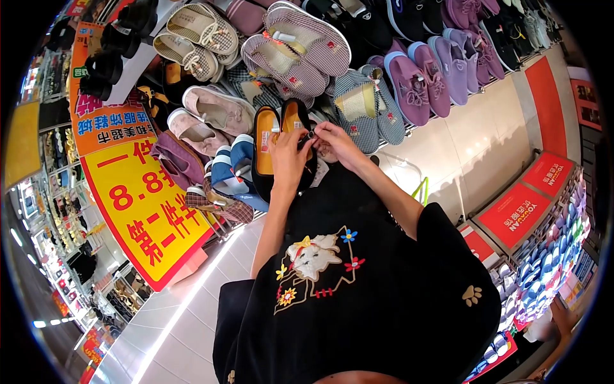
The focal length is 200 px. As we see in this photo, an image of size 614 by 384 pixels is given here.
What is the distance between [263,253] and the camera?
410 millimetres

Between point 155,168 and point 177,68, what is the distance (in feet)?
1.228

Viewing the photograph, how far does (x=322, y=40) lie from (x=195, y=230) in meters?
0.718

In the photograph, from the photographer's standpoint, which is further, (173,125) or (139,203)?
(139,203)

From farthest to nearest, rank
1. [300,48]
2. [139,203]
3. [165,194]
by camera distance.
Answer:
[165,194] > [139,203] > [300,48]

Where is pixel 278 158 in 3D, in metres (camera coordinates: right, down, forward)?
(-0.060, -0.062, 0.397)

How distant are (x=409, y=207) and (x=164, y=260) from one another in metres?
0.675

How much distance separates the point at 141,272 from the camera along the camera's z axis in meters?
0.347

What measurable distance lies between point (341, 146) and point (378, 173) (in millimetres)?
99

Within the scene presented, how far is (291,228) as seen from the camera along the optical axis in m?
0.451

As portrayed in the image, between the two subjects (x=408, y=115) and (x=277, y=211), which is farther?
(x=408, y=115)

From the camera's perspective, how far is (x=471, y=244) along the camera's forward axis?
3.773 feet

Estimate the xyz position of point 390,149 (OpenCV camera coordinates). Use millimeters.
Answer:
(640, -305, 1427)

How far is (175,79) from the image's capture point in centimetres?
46.7

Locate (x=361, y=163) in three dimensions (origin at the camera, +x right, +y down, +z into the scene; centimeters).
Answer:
(11.5, -5.4, 41.5)

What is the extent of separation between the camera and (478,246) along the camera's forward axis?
1.078 metres

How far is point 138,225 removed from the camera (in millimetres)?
411

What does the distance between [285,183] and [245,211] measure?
31.6 centimetres

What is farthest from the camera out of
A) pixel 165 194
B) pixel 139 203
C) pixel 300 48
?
pixel 165 194

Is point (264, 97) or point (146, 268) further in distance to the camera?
point (264, 97)

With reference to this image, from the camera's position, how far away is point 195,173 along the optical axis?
572mm

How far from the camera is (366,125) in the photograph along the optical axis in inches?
19.37

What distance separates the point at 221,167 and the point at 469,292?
1.826 ft
